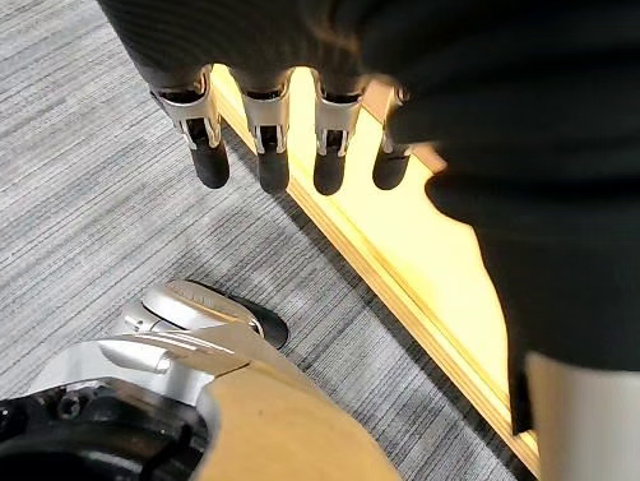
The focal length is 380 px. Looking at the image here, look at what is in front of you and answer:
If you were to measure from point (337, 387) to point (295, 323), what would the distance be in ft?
0.369

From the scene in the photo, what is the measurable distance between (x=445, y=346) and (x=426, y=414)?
0.719ft

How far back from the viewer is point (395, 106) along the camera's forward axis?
0.078 metres

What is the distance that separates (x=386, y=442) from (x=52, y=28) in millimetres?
834

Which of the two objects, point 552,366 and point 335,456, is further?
point 335,456

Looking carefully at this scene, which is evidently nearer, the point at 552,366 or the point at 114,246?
the point at 552,366

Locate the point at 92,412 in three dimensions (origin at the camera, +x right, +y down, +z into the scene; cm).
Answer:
(-8.1, 6.1, 13.1)

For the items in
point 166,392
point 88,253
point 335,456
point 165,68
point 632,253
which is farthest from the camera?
point 88,253

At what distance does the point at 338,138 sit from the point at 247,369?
0.337 feet

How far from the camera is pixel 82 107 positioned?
586 mm

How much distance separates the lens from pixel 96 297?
52.7cm

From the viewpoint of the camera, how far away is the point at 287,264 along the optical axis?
1.979 feet

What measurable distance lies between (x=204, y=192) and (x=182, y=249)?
0.324 ft

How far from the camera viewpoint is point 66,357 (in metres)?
0.171

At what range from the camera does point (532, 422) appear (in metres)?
0.072

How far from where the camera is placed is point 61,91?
584 millimetres

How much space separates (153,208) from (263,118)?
0.498m

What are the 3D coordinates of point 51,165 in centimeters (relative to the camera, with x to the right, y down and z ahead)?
(-40.2, -11.2, 55.4)

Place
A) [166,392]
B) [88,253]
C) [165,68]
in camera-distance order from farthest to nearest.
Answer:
[88,253] > [166,392] > [165,68]

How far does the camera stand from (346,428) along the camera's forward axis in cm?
13.6

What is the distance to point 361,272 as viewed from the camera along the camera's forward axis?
0.470m

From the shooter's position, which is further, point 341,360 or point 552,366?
point 341,360

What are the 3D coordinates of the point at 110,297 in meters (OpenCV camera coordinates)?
(-0.301, 0.082, 0.533)
